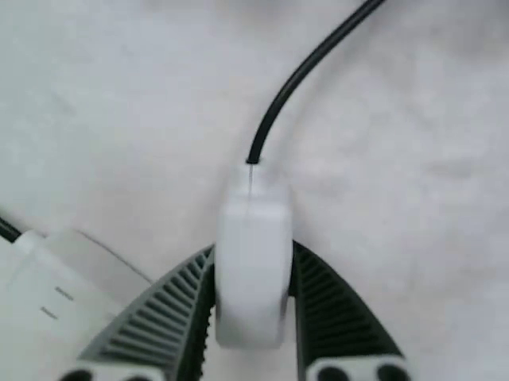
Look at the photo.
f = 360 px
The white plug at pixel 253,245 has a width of 0.022 m.
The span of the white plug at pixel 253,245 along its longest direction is 0.055 m.
